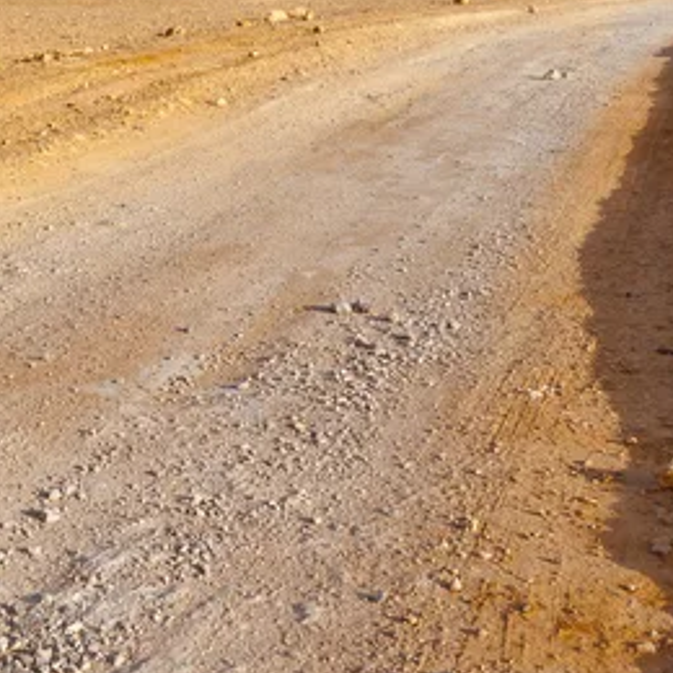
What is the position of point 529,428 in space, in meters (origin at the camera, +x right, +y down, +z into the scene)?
(0.88, 0.42, 6.65)

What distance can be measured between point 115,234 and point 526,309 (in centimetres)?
324

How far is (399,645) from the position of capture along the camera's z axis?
16.0ft

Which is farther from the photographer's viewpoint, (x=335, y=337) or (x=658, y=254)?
(x=658, y=254)

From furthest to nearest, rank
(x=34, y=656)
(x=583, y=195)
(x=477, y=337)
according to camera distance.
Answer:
(x=583, y=195), (x=477, y=337), (x=34, y=656)

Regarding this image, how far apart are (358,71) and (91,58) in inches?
157

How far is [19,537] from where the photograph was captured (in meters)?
5.71

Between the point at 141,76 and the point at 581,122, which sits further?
the point at 141,76

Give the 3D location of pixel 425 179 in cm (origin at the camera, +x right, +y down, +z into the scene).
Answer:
(73, -129, 1193)

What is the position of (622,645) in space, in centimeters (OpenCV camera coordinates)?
(95, 102, 486)

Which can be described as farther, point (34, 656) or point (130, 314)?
point (130, 314)

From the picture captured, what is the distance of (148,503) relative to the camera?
235 inches

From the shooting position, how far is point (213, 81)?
16841mm

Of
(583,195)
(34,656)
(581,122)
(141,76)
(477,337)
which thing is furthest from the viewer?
(141,76)

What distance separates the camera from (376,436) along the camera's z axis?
657 centimetres

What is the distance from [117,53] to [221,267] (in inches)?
476

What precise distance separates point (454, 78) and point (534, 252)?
8.51 meters

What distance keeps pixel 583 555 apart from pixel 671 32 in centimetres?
1956

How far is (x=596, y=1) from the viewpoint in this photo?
30.9 metres

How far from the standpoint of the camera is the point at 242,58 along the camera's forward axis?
1921cm

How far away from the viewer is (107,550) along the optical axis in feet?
18.3

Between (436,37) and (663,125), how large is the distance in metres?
8.58

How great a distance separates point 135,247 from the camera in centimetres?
985
